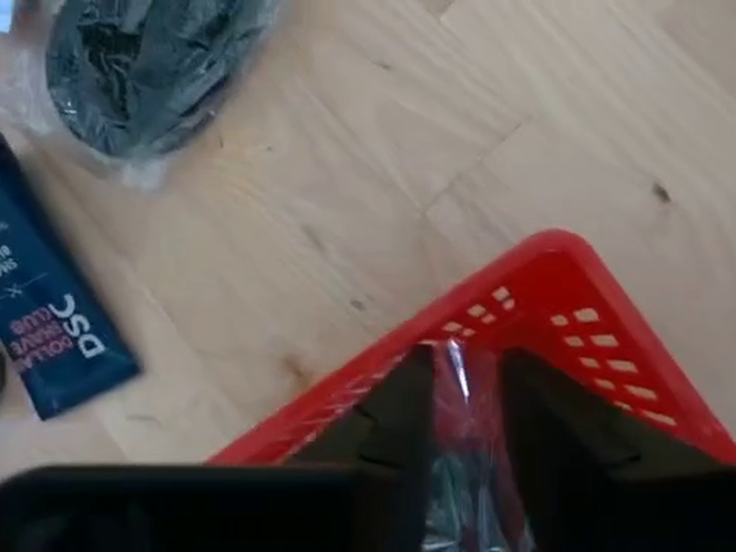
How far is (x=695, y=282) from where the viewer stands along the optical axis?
0.139 m

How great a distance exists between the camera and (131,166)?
195 millimetres

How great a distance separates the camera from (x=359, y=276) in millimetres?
168

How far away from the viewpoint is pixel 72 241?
0.657ft

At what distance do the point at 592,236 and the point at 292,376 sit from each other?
0.358 feet

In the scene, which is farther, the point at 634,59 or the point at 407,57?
the point at 407,57

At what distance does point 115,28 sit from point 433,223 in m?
0.134

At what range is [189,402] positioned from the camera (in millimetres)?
184

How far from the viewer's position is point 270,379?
0.576 feet

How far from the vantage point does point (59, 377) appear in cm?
18.9

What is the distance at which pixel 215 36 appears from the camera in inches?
7.09

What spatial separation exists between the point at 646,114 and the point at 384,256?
0.307 feet

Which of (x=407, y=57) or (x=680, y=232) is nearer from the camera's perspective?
(x=680, y=232)

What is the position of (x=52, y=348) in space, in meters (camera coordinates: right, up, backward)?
(-0.111, -0.026, -0.187)

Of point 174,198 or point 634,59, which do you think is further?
point 174,198

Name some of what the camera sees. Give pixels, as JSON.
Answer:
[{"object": "red tray", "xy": [598, 331]}]

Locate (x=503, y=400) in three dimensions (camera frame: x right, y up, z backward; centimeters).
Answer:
(2.8, -2.6, -9.9)

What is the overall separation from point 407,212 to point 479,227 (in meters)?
0.024
